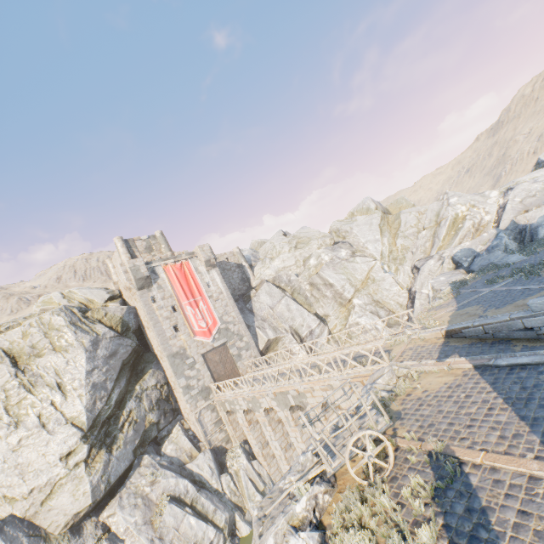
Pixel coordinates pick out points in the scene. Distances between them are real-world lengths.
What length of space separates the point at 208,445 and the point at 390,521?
857 inches

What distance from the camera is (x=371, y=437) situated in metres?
6.85

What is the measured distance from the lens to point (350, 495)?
6.46 meters

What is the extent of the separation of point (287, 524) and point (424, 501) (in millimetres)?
2918

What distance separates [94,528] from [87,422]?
6323 millimetres

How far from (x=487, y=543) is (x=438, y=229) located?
29.2 meters

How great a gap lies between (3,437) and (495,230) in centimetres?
3931

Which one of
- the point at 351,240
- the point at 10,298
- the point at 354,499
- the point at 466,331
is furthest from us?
the point at 10,298

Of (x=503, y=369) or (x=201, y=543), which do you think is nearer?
(x=503, y=369)

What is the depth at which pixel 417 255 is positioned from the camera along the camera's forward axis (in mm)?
29750

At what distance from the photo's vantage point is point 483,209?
25.9 m

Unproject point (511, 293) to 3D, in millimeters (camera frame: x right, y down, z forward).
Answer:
(12261, 1111, 13938)

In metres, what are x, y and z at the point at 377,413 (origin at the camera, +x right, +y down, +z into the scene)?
(2.96, 3.96, 7.61)

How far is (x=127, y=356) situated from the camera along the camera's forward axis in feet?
76.5

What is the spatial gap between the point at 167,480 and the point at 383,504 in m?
19.5

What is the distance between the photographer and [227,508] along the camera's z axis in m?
19.6

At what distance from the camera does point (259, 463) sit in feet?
73.3

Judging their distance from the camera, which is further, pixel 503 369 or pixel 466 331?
pixel 466 331

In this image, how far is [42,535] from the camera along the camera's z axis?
639 inches

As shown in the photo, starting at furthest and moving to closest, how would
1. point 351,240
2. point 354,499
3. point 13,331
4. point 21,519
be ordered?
point 351,240 → point 13,331 → point 21,519 → point 354,499

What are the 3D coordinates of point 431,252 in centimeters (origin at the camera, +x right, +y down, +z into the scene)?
(1628, -195, 2778)

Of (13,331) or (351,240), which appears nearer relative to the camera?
(13,331)

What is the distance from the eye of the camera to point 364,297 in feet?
102
